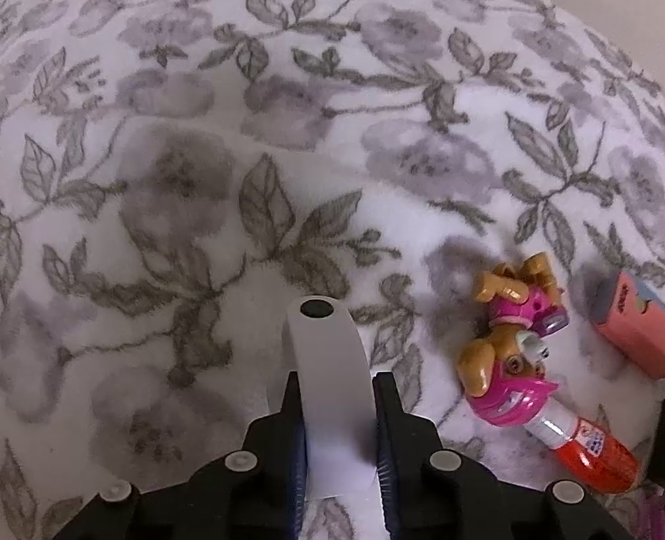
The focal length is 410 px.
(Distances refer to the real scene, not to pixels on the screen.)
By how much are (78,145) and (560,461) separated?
310 millimetres

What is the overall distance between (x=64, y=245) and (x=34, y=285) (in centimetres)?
2.7

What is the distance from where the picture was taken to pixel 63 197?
0.19 m

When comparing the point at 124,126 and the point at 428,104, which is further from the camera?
the point at 428,104

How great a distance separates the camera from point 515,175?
216 mm

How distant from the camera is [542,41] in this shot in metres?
0.27

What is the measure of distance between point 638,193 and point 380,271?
20.4 centimetres

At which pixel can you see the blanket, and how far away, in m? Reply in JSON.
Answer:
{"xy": [72, 236], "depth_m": 0.179}

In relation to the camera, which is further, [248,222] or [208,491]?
[248,222]

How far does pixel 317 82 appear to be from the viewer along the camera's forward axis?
0.745ft

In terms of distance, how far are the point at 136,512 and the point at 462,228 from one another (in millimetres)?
184

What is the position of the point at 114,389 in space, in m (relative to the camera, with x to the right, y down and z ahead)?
(-0.097, 0.052, 0.157)

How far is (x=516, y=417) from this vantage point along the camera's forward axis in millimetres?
141

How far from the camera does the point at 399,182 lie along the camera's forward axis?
0.673ft

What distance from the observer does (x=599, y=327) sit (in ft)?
0.59

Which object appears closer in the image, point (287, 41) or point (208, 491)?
point (208, 491)

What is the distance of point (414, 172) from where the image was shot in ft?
0.69

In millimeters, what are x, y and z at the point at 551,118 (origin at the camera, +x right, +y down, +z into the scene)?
(149, -104, 236)
